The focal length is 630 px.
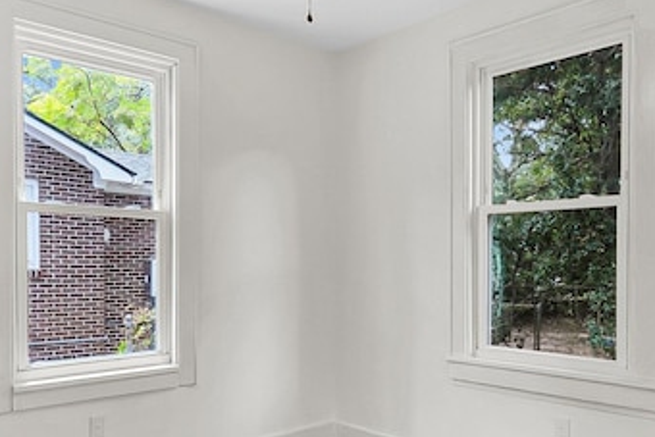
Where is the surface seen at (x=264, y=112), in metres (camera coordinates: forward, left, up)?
(3.88, 0.39, 0.64)

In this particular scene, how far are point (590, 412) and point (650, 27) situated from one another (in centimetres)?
174

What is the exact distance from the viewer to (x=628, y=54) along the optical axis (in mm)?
2969

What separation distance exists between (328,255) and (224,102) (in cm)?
121

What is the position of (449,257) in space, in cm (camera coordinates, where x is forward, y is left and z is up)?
(357, -68, -23)

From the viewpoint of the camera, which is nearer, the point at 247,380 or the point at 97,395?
the point at 97,395

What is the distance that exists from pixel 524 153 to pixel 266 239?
5.10 feet

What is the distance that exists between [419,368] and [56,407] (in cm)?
199

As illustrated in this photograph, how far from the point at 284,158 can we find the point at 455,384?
1.71 m

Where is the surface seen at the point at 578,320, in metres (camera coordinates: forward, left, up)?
(3.11, -1.23, -0.51)

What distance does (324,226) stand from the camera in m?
4.18

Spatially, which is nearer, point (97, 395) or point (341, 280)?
point (97, 395)

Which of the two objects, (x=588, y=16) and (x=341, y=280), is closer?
(x=588, y=16)

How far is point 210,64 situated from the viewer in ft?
11.9

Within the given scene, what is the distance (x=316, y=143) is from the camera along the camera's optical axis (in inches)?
165

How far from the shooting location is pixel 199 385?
3.42 metres

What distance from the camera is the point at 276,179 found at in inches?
154

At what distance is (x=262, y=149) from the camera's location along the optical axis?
3858 millimetres

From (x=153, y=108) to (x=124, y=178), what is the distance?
427mm

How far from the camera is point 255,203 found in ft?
12.4

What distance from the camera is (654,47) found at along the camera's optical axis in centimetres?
283
